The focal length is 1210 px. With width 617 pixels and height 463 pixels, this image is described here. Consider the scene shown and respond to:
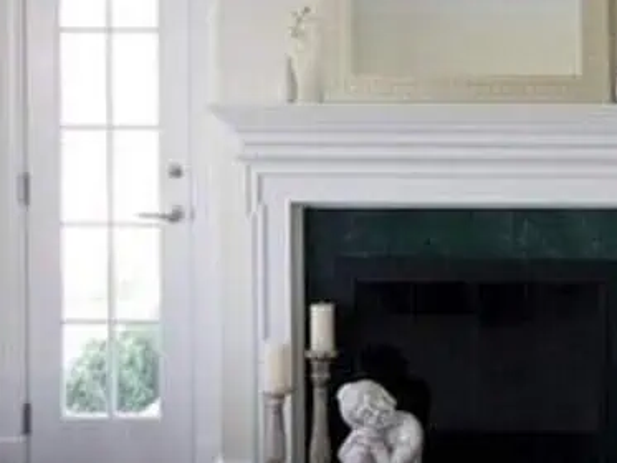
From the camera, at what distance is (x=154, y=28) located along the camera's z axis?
14.8 ft

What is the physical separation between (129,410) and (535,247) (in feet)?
5.38

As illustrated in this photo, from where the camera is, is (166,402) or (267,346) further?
(166,402)

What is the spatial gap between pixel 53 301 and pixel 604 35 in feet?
7.29

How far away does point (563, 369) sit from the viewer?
165 inches

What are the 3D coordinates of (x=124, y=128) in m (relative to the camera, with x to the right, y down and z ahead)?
(-0.68, -0.38, 4.53)

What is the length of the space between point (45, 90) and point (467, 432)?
1.97 metres

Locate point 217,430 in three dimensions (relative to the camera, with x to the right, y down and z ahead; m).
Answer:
(-0.33, 0.72, 4.49)

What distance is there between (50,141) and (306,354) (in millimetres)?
1292

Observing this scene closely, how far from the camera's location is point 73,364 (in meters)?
4.62

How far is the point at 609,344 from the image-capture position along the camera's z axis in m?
4.16

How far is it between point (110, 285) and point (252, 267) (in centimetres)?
69

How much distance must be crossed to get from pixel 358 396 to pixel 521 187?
0.89 metres

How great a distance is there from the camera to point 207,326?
4549 mm

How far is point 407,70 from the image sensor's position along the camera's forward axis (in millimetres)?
4086

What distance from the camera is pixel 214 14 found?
4.34 meters

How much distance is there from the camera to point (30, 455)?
464 cm

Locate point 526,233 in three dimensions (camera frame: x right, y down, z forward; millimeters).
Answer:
(747, 9, 4118)

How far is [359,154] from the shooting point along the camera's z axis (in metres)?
4.03
